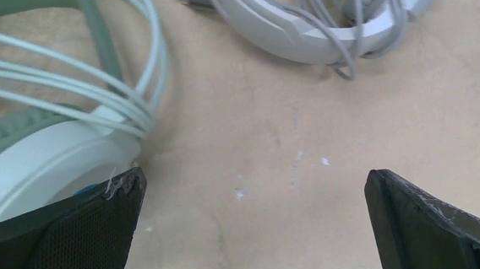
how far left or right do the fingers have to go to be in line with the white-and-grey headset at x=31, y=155 9.8 cm left
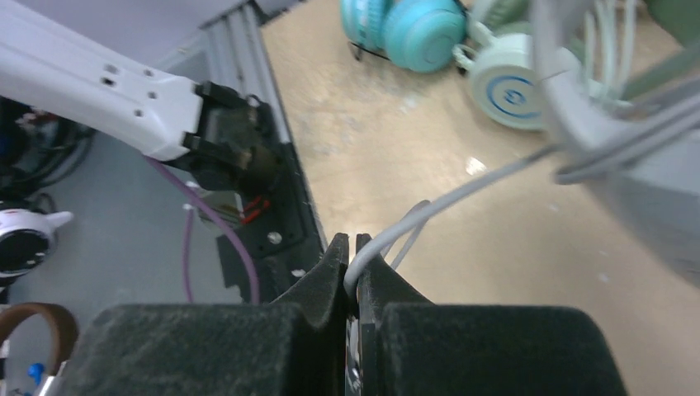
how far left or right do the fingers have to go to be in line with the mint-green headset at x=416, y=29 6.1 cm right
